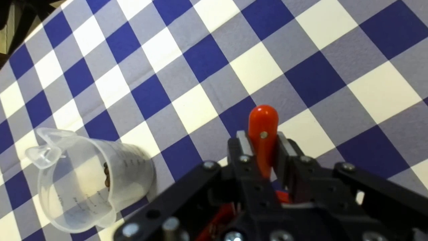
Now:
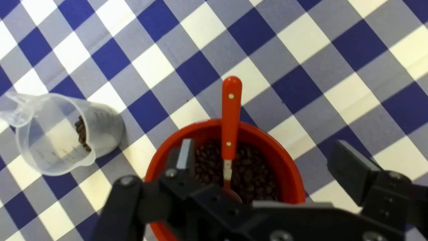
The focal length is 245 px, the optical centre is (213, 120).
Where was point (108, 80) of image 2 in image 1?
[145, 119]
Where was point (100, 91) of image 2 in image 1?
[134, 130]
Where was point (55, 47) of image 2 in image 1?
[97, 79]
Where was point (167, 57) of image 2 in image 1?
[211, 100]
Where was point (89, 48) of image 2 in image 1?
[130, 83]
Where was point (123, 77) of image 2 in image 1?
[161, 118]
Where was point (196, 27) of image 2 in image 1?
[247, 69]
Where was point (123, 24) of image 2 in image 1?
[167, 60]
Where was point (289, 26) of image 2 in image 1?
[363, 76]
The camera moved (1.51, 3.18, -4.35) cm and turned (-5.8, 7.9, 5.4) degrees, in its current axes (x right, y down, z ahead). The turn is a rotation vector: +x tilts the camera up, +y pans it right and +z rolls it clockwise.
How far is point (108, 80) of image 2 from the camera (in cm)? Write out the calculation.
Same point in image 1: (145, 119)
Lens distortion: small
Corrected for the turn = (145, 119) rotated by (5.8, -7.9, -5.4) degrees = (106, 102)
Shift in y = 102 - 80 = 22 px
Pixels from centre = 102 - 120 = -18 px
Depth = (focal length * move down - pixels from centre * move ahead) / shift = (245 * 3.18 - (-18) * (-4.35)) / 22 = (779.1 - 78.3) / 22 = 700.8 / 22 = 31.9 cm
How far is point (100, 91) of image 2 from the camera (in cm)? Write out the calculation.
Same point in image 1: (134, 130)
Lens distortion: small
Corrected for the turn = (134, 130) rotated by (5.8, -7.9, -5.4) degrees = (95, 115)
Shift in y = 115 - 91 = 24 px
Pixels from centre = 115 - 120 = -5 px
Depth = (focal length * move down - pixels from centre * move ahead) / shift = (245 * 3.18 - (-5) * (-4.35)) / 24 = (779.1 - 21.75) / 24 = 757.35 / 24 = 31.6 cm
